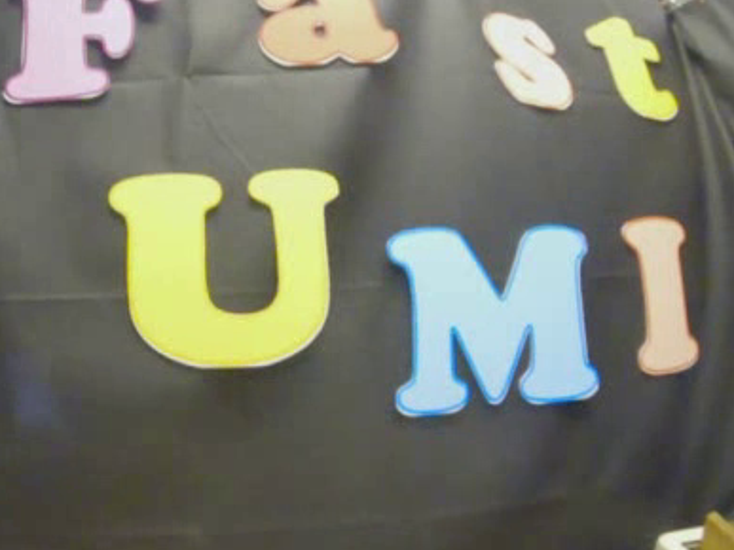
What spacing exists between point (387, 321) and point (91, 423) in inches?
19.29

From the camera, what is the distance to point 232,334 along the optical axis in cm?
86.6

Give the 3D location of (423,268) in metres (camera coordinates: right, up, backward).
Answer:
(0.095, 0.013, -0.995)

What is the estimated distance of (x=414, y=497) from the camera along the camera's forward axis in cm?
91.4

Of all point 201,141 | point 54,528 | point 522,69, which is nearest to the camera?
point 54,528

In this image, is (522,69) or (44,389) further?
(522,69)

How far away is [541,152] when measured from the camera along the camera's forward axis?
3.689 feet

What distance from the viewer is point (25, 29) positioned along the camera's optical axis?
36.76 inches

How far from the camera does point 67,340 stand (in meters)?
0.813

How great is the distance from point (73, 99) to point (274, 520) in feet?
2.820

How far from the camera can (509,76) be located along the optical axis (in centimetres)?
116.0

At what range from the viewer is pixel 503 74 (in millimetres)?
1158

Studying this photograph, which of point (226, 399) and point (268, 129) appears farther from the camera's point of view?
point (268, 129)

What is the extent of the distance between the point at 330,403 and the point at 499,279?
14.60 inches

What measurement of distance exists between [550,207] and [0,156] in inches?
38.45

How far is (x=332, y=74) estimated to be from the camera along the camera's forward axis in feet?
3.459

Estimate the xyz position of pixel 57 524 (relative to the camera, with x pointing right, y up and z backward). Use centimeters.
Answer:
(-43.4, -43.6, -75.4)

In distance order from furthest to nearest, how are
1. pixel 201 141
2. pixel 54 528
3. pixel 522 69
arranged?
pixel 522 69, pixel 201 141, pixel 54 528

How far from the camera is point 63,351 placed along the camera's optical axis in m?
0.808

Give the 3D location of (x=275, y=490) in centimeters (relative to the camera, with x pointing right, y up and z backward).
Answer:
(-11.8, -36.4, -86.0)

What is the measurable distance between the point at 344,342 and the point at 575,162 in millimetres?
622

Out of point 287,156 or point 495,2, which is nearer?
point 287,156

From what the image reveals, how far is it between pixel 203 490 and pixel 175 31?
2.973 ft
